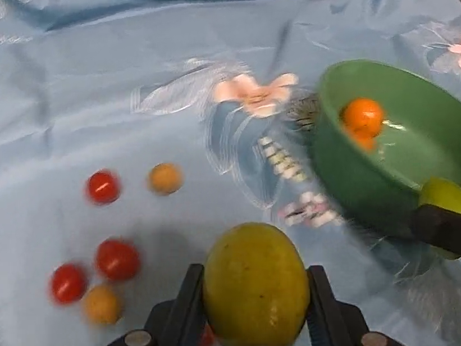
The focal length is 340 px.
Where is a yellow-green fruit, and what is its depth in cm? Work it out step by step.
Pixel: (254, 273)
Opposite edges: (203, 290), (309, 290)
Span in the image = 309 − 203 = 106 px
Physical span ≈ 3.2 cm
Distance = focal length × physical span / span in the image = 340 × 3.2 / 106 = 10.3 cm
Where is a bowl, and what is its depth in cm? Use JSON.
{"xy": [429, 136], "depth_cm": 37.9}
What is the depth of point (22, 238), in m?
0.220
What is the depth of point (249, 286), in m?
0.094
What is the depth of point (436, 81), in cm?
56.5
